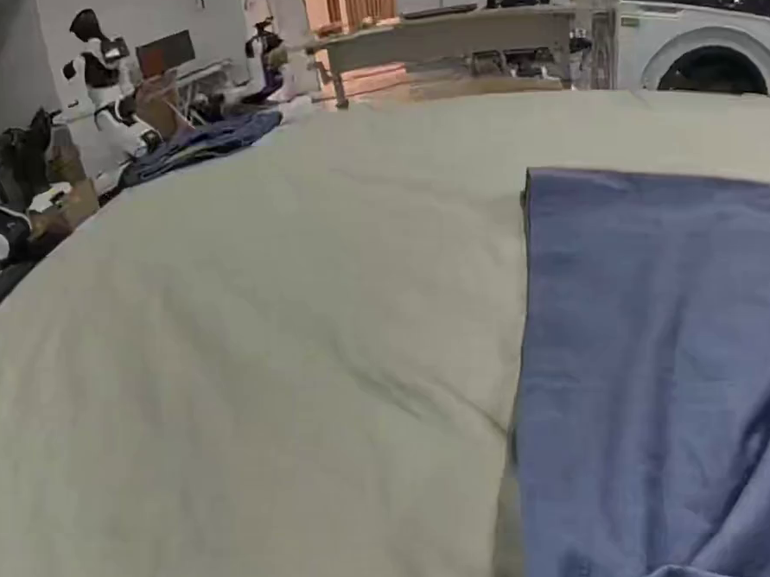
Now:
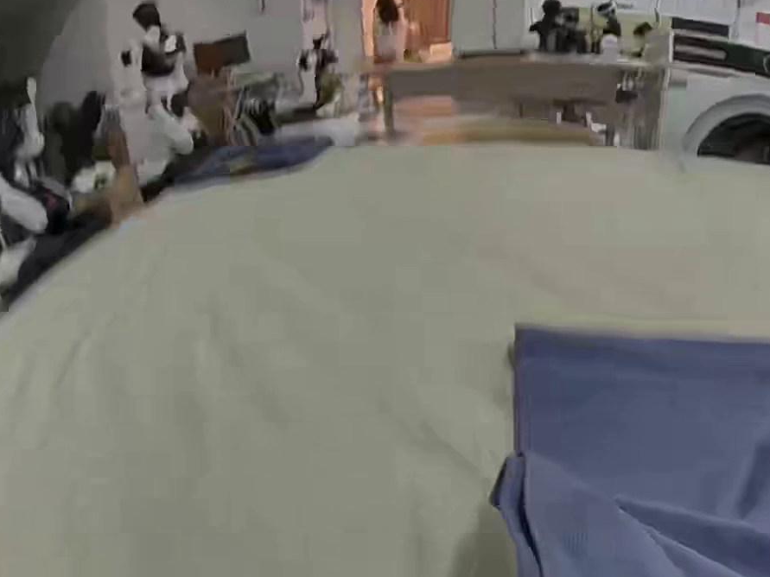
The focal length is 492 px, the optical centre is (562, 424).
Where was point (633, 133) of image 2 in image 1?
[590, 81]
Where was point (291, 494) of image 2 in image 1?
[272, 467]
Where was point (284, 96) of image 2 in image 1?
[233, 86]
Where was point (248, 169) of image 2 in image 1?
[201, 154]
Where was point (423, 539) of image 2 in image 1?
[413, 495]
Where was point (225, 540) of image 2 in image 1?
[210, 525]
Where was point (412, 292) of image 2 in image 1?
[379, 249]
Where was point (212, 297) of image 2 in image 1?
[175, 285]
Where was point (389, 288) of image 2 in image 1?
[354, 248]
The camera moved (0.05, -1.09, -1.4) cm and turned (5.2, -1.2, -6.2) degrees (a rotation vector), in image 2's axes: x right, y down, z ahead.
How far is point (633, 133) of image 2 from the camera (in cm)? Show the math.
Match in image 1: (590, 81)
Lens distortion: too large to triangulate
Depth: about 138.2 cm
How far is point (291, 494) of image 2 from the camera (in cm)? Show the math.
Match in image 1: (272, 467)
Lens distortion: too large to triangulate
Depth: about 22.6 cm
